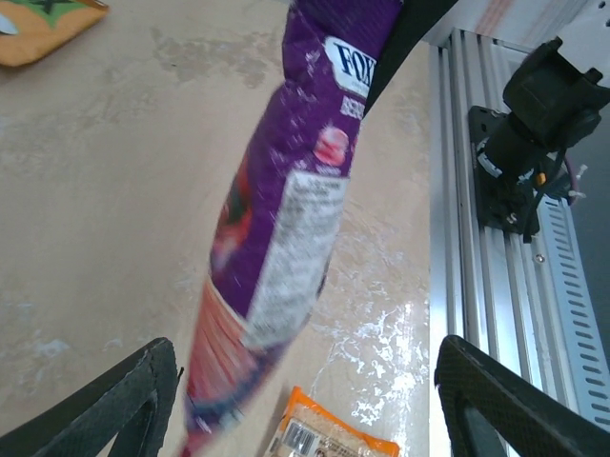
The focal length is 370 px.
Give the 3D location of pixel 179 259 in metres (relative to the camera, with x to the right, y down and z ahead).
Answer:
(-0.110, 0.030, 0.336)

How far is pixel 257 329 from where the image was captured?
118 mm

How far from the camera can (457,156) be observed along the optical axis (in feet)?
1.556

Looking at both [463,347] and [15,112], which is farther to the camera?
[15,112]

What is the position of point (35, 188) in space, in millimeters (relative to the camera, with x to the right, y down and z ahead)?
(-251, -35, 348)

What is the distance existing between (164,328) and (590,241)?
0.473m

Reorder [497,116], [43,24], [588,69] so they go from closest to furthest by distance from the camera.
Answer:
[588,69]
[43,24]
[497,116]

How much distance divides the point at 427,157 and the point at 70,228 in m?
0.395

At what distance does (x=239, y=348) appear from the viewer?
0.118 meters

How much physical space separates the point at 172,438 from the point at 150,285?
0.121 m

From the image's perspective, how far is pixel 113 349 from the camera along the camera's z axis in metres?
0.287

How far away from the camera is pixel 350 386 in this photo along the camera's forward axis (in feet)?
0.993

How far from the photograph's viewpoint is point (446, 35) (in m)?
0.647

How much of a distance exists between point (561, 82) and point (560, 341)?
0.806 feet

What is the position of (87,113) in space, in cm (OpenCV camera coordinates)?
(-23.6, -12.4, 40.6)

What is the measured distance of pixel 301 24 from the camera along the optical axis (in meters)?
0.098

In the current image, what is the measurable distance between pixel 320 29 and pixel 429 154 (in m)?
0.397

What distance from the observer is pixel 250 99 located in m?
0.460

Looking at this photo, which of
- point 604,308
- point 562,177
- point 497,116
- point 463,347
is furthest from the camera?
point 497,116

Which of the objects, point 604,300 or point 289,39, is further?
point 604,300

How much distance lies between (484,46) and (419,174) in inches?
13.71

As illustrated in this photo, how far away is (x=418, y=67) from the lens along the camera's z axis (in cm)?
55.7

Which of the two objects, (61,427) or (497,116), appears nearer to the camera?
(61,427)
